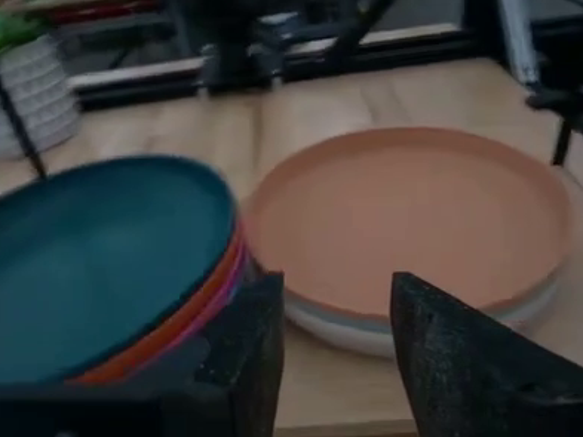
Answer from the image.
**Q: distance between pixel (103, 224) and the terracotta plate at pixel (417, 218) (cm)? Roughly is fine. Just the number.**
21

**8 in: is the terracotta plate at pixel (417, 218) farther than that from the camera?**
yes

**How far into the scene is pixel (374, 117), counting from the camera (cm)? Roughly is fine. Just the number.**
58

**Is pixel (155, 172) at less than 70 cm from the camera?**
yes

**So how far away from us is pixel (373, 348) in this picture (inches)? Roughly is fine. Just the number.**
9

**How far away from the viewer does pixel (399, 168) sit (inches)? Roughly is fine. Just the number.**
14

